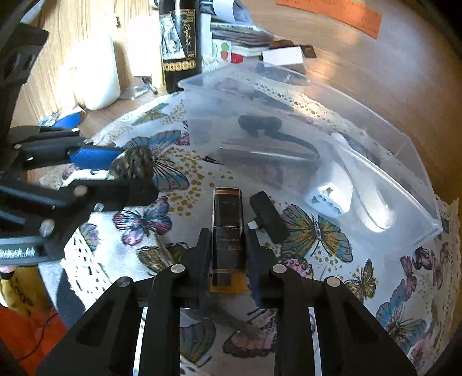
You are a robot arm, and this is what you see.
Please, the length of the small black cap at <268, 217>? I'd say 1.8 in.
